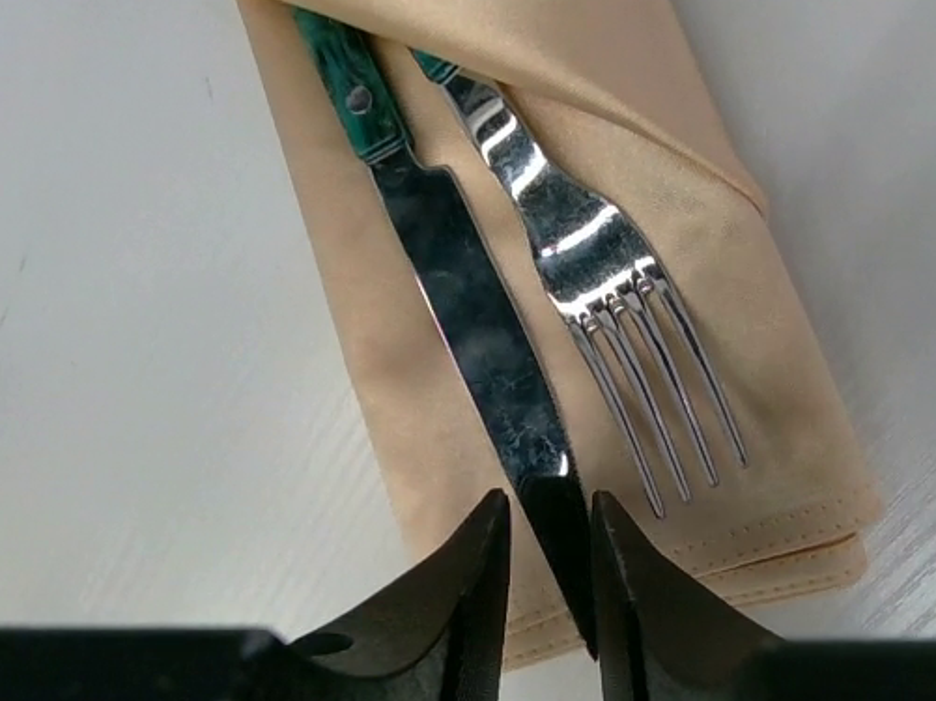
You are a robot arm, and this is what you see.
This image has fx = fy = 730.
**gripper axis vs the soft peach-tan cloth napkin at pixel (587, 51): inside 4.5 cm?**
no

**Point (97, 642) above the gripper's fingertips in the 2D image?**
No.

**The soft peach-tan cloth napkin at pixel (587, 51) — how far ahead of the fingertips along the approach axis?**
Around 6.2 cm to go.

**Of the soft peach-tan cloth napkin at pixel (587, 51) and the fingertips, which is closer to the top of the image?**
The soft peach-tan cloth napkin at pixel (587, 51) is closer to the top edge than the fingertips.

